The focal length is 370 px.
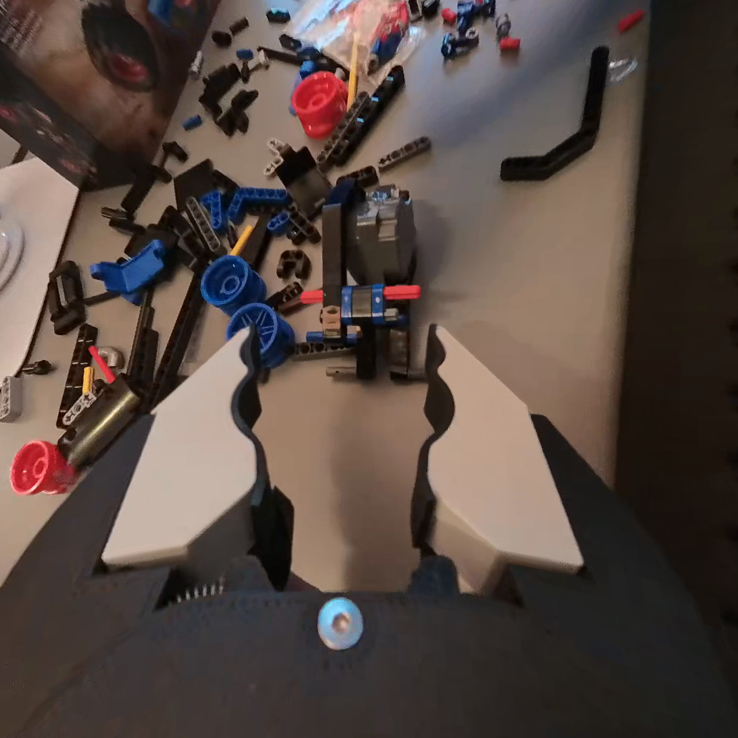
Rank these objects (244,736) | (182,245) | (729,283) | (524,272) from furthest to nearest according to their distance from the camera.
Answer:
(182,245) → (524,272) → (729,283) → (244,736)

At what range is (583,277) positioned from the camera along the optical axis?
168 mm

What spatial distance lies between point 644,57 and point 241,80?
259 mm

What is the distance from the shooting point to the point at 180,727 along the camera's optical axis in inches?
1.55

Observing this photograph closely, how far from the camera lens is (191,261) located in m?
0.23

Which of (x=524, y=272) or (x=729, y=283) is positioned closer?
(x=729, y=283)

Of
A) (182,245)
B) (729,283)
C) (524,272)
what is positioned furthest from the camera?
(182,245)

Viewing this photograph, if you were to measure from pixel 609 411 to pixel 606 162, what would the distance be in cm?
11.8

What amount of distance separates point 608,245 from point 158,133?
1.057 ft

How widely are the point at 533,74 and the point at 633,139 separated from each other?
0.220 ft

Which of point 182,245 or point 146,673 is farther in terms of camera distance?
point 182,245

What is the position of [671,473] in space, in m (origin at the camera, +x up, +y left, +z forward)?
(-0.034, -0.096, 0.127)

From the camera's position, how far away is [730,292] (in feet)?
0.44

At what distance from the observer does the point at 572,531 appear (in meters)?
0.07

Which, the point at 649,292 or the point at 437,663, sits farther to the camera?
the point at 649,292

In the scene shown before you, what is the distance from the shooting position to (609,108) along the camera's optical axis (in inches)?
7.40

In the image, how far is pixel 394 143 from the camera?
0.22 m

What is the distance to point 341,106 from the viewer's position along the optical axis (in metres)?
0.23

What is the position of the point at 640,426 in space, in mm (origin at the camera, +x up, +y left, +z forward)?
(-20, -94, 136)

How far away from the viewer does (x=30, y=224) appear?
0.971 ft

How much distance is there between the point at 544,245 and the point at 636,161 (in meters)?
0.06

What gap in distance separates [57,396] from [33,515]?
0.247 feet

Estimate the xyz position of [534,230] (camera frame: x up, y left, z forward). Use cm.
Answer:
(6.6, -7.7, 18.1)
